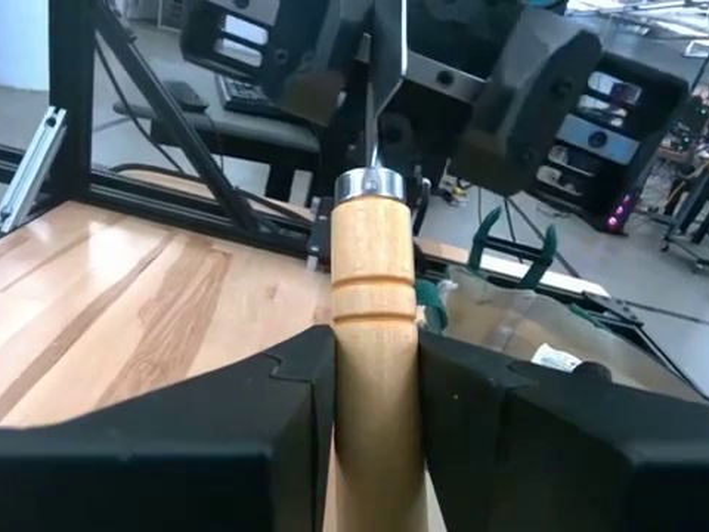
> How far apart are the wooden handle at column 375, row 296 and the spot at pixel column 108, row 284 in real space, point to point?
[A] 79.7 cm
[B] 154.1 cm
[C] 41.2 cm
C
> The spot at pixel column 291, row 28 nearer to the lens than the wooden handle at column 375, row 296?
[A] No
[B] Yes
A
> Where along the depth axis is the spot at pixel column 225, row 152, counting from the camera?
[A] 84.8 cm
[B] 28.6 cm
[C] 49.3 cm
A
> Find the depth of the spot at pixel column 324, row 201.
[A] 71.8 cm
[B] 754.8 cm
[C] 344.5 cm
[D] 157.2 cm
A
